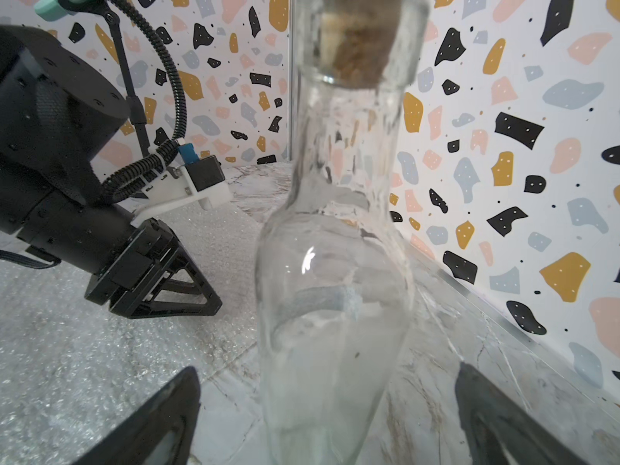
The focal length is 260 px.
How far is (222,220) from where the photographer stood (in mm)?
459

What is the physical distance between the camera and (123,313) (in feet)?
0.73

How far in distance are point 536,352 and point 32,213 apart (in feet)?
1.57

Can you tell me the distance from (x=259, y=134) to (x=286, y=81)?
139mm

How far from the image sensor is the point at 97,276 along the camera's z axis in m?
0.22

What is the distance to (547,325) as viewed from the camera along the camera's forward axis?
11.79 inches

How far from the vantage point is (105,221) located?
216mm

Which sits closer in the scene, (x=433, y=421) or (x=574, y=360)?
(x=433, y=421)

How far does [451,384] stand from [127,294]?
303 millimetres

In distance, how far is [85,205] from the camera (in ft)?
0.68

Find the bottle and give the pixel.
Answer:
[336,282]

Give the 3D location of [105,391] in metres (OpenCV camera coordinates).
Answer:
(-0.173, 0.127, 0.237)

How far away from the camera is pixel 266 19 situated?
0.56 metres

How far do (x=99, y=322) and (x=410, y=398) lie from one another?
0.32 m

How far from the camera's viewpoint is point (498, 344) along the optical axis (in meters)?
0.29

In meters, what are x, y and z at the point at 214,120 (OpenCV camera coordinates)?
(-0.222, -0.248, 0.634)

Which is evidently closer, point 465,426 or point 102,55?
point 465,426

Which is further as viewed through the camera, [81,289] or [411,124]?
[411,124]
